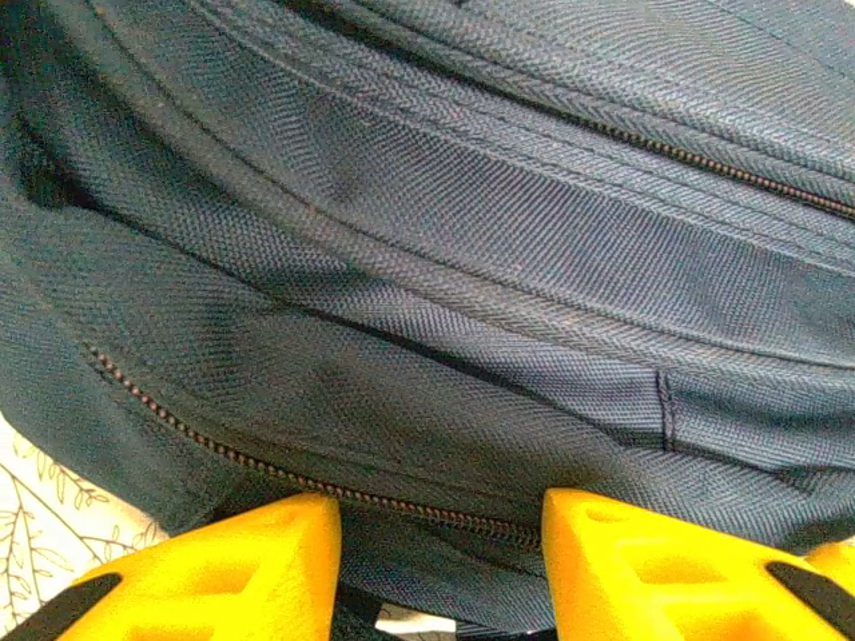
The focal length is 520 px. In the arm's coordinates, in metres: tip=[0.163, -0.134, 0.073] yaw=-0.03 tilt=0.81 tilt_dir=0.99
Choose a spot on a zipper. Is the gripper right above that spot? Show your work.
Zipper: at (524, 537)
Where the gripper would land: (442, 511)
Gap right in the picture: about 0.015 m
Gap up in the picture: about -0.005 m
Picture right, in the arm's axes = (cos(yaw), sin(yaw)) = (cos(-0.03), sin(-0.03)) = (1.000, -0.030)
Picture up, in the arm's axes = (-sin(yaw), cos(yaw)) = (0.030, 1.000)
Move = gap right * picture right + gap up * picture up = 0.015 * (1.000, -0.030) + (-0.005) * (0.030, 1.000) = (0.015, -0.005) m
New position = tip + move = (0.163, -0.134) + (0.015, -0.005) = (0.178, -0.139) m
Length of the move = sqrt(0.015^2 + (-0.005)^2) = 0.016 m
Lined up (within 0.02 m)? 0.016 < 0.02, so yes
